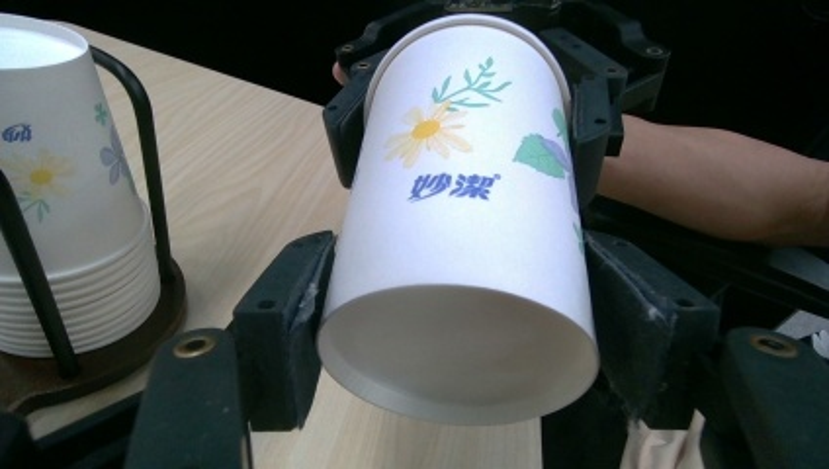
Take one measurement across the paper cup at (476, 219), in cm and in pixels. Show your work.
Physical span ≈ 4.6 cm
Opposite edges: (340, 235), (575, 208)
Apparent span = √((575 - 340)² + (235 - 208)²) = 237 px
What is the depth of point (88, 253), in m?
0.172
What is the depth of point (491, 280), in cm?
6.4
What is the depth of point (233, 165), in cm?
36.7
